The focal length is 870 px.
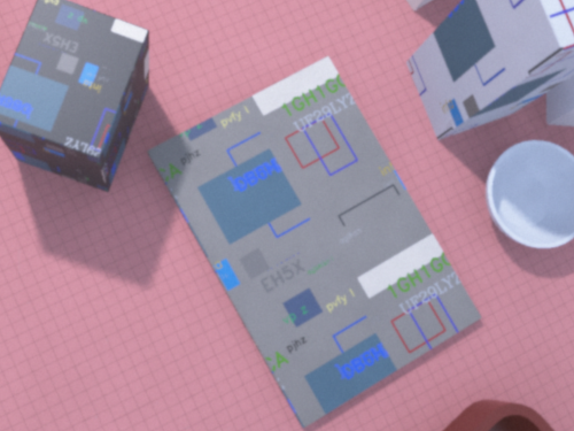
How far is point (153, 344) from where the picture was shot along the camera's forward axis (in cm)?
62.4

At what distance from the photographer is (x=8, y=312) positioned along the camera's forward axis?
2.008ft

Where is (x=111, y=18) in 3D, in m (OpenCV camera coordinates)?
(-0.109, -0.122, 0.533)

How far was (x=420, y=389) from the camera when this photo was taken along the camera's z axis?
650mm

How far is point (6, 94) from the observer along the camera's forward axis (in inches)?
20.31

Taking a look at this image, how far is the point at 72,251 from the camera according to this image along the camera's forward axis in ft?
2.051

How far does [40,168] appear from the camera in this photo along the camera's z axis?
62.8cm

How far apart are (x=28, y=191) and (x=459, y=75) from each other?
1.049 ft

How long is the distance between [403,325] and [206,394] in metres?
0.153

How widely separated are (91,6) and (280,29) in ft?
0.480

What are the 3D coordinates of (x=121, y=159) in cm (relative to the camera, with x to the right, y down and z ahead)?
(-12.3, -4.2, 63.9)

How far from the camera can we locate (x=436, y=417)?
25.54 inches

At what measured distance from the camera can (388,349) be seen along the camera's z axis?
64.1 centimetres
